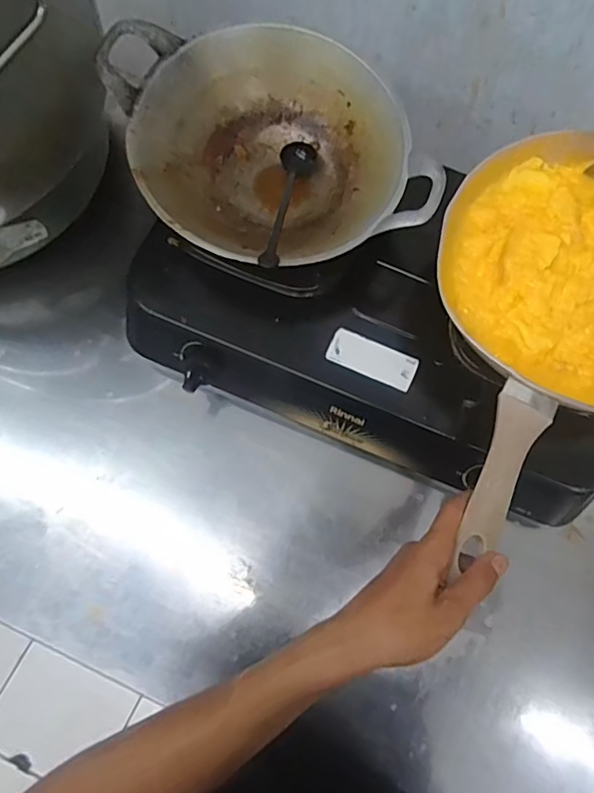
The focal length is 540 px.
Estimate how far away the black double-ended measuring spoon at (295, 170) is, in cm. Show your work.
Edge pixels: (302, 141), (276, 267)
True span parallel to the image plane: about 13.6 cm
Span in pixels = sqrt((302 - 276)^2 + (267 - 141)^2) = 129 px
Depth = focal length * true span / span in pixels = 540 * 13.6 / 129 = 56.9 cm
